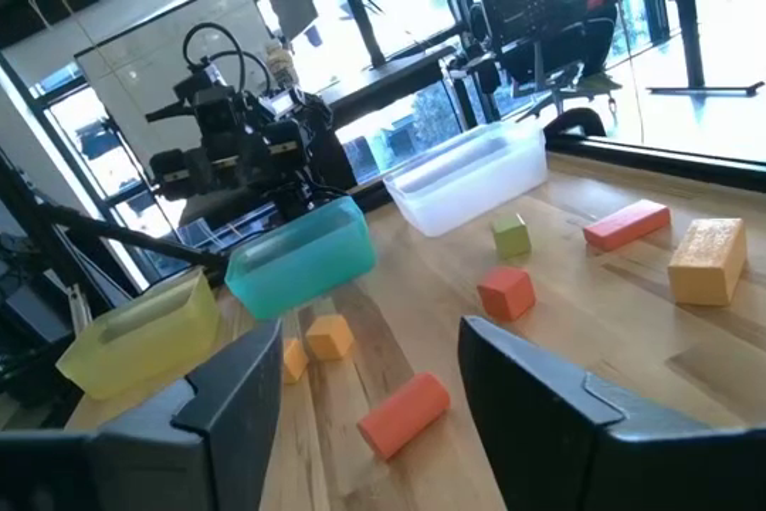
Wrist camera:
**Question:** How far do I shift left or right to line up with the teal tray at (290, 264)?
**Answer:** Roughly 6.0 centimetres to the left for the teal tray.

**Question:** How far do I shift left or right to line up with the cube at (709, 256)?
**Answer:** Roughly 23.6 centimetres to the right for the cube at (709, 256).

**Question:** How far do I shift left or right to line up with the orange block at (416, 405)?
**Answer:** Roughly 4.6 centimetres to the right for the orange block at (416, 405).

**Question:** What's the approach distance from the fingertips to the orange block at (416, 405)?
**Answer:** About 15.7 centimetres along the axis.

**Question:** find the forward offset of the teal tray from the fingertips along the approach axis
**Answer:** Close to 41.6 centimetres.

